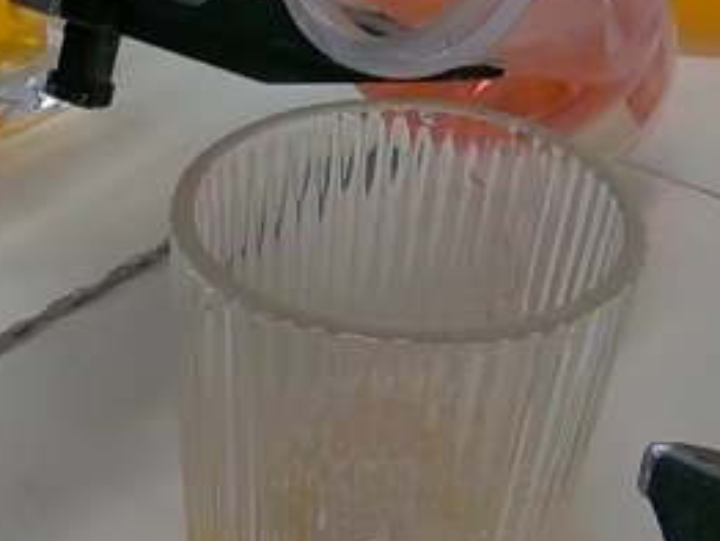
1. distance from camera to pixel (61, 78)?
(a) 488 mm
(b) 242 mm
(b) 242 mm
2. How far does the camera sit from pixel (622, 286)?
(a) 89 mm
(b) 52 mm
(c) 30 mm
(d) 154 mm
(d) 154 mm
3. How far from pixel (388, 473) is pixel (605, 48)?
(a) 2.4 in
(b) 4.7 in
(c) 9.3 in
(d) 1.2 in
(b) 4.7 in
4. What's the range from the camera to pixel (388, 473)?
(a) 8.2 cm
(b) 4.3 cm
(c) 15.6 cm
(c) 15.6 cm
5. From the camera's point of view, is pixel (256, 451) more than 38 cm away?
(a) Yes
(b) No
(b) No
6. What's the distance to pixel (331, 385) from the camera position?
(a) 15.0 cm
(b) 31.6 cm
(a) 15.0 cm
